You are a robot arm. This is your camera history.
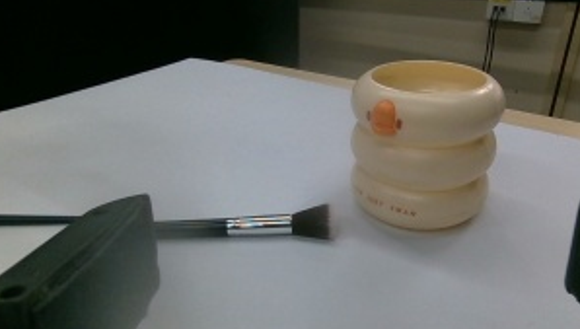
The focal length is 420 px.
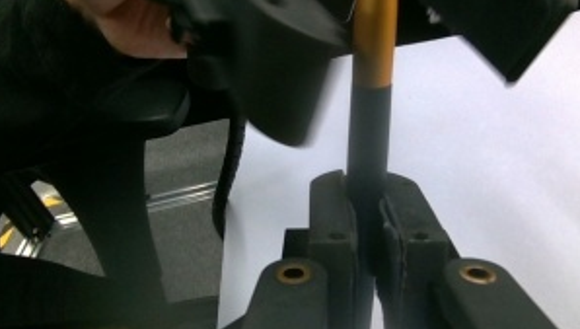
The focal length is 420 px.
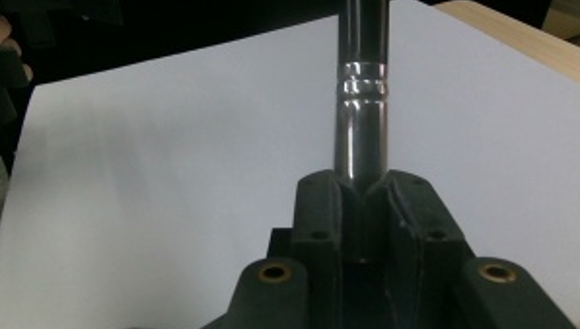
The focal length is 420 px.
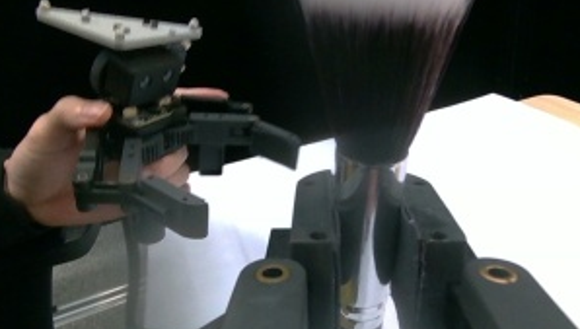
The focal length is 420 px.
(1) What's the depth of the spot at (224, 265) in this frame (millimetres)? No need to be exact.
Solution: 374 mm
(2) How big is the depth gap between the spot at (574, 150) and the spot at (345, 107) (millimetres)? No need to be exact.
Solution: 360 mm
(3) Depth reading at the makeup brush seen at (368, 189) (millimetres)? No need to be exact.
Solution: 79 mm
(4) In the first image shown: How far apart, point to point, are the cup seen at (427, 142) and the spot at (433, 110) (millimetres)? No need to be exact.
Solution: 21 mm
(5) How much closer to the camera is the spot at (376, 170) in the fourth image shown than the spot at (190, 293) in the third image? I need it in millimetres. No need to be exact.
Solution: 180 mm
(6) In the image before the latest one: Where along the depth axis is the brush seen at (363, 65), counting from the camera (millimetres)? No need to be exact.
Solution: 80 mm
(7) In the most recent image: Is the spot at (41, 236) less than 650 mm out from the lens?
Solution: Yes
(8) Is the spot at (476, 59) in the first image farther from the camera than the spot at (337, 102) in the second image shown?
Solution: Yes
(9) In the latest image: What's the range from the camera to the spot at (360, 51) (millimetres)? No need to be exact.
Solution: 68 mm
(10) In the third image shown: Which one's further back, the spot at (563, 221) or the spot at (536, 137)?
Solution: The spot at (536, 137)
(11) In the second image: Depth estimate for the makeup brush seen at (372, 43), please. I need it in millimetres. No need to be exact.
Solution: 80 mm
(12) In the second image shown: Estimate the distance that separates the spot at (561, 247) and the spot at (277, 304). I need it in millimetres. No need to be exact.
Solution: 247 mm
